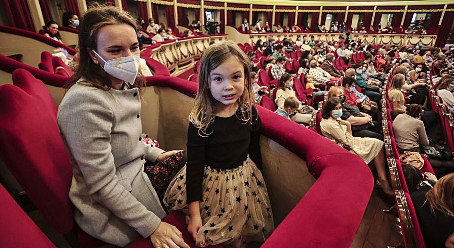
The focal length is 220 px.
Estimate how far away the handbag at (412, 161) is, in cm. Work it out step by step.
Endpoints: (400, 154), (424, 164)
Real size: about 24.6 cm
Size in the image = sqrt((424 - 400)^2 + (164 - 154)^2) = 26 px
Distance from the camera = focal length * real size / size in the image = 220 * 24.6 / 26 = 208.2 cm
